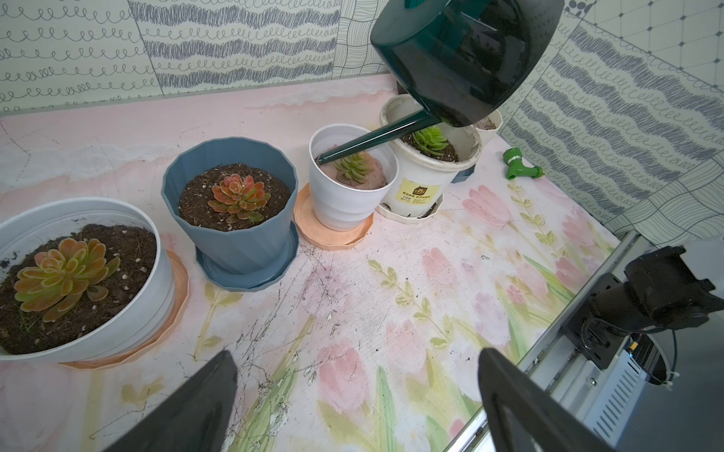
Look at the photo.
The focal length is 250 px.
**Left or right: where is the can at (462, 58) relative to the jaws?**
right

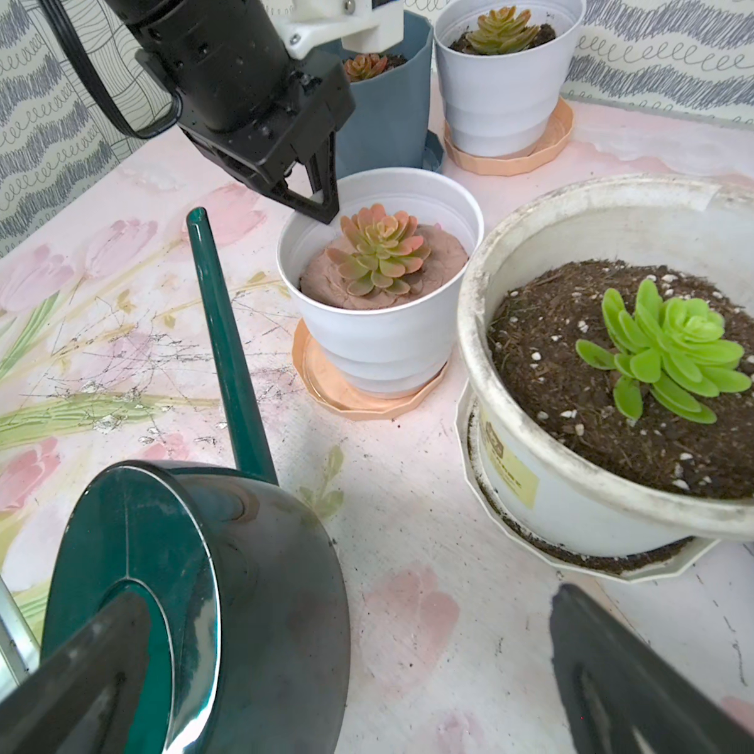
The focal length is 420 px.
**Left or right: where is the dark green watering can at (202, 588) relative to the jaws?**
left

